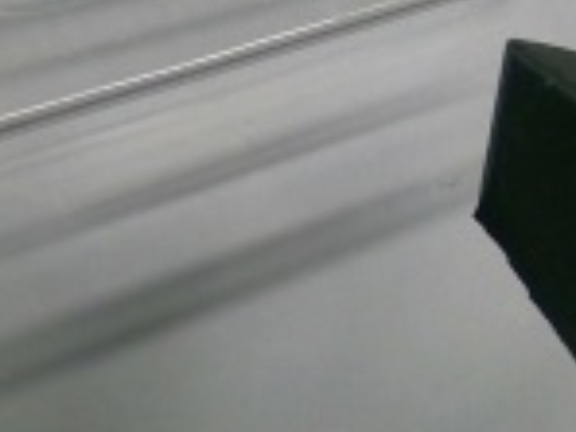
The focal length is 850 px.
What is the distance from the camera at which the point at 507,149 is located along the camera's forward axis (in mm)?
105

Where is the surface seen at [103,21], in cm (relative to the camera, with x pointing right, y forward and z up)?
(-3.6, 15.7, 3.7)

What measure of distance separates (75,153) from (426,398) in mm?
71

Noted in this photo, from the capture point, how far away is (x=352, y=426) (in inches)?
5.41

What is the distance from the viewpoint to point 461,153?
166 mm

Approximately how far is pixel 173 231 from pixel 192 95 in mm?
28

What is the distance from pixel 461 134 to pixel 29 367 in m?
0.092

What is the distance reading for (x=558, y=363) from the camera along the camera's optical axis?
152 millimetres

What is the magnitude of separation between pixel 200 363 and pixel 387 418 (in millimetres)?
31

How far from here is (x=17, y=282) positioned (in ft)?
0.435

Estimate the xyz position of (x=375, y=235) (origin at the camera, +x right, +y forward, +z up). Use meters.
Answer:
(0.015, 0.154, -0.003)

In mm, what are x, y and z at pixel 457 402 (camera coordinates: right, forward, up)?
(27, 144, -30)

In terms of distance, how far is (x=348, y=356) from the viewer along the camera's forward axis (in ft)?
0.467

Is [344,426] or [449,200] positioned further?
[449,200]

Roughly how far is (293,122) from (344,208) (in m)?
0.019

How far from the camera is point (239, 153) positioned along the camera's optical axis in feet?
0.503

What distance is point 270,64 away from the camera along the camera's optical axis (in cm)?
16.4

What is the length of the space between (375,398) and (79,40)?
0.271 ft

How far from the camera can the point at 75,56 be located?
0.501 ft
